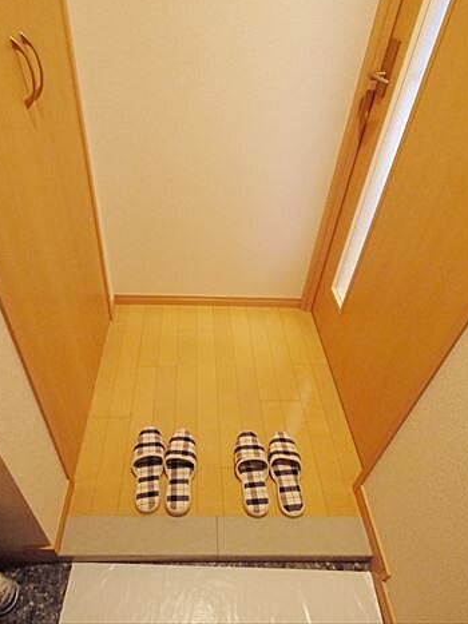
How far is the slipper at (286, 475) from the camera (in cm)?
121.1
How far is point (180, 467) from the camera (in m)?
1.173
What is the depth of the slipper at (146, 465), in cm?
120.7
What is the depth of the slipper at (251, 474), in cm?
120.7
